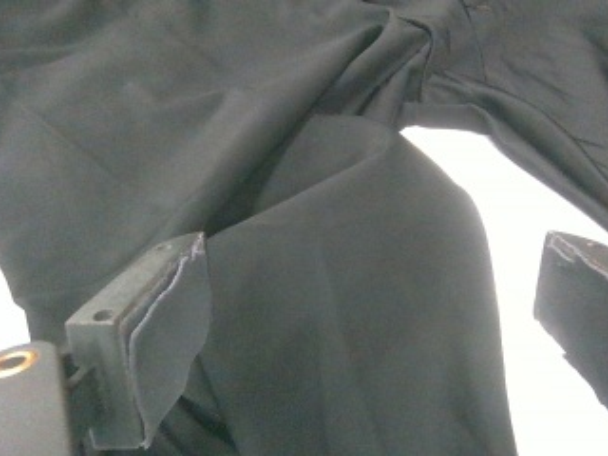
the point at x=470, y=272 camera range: 154 mm
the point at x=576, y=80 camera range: 215 mm
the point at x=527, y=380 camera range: 144 mm
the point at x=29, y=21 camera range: 203 mm
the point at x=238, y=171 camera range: 172 mm
